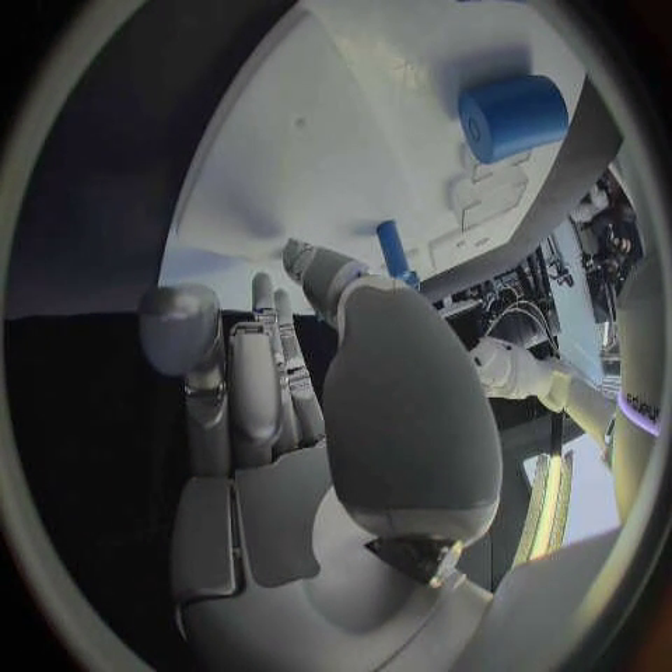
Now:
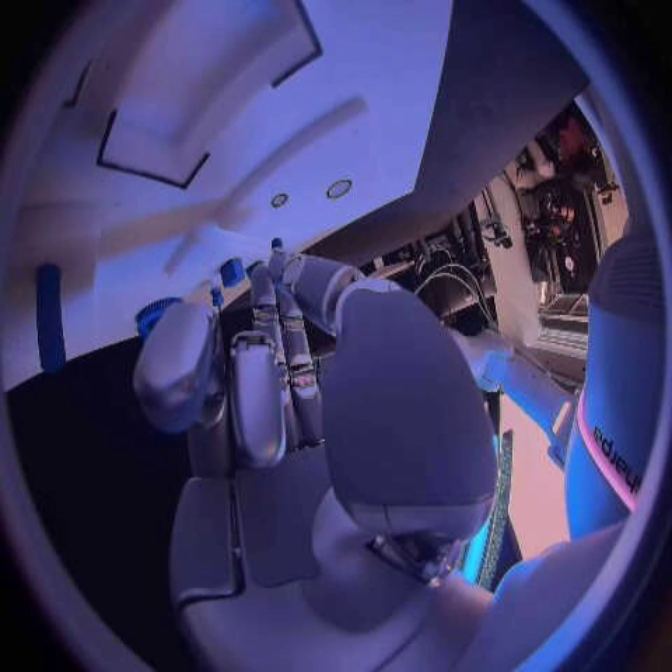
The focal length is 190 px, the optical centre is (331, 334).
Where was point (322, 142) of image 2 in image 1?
[490, 221]
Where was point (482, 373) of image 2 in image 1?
[546, 393]
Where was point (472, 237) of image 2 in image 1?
[539, 275]
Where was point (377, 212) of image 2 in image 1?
[483, 255]
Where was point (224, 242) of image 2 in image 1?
[421, 259]
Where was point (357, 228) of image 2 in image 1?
[468, 265]
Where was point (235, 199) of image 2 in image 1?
[447, 238]
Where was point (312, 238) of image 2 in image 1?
[447, 268]
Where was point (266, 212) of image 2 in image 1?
[450, 248]
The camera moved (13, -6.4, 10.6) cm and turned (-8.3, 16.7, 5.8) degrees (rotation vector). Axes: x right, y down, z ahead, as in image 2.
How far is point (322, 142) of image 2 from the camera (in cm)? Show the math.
In image 1: (490, 221)
Lens distortion: too large to triangulate
Depth: about 8.7 cm
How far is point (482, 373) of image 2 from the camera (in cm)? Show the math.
In image 1: (546, 393)
Lens distortion: too large to triangulate
Depth: about 38.9 cm
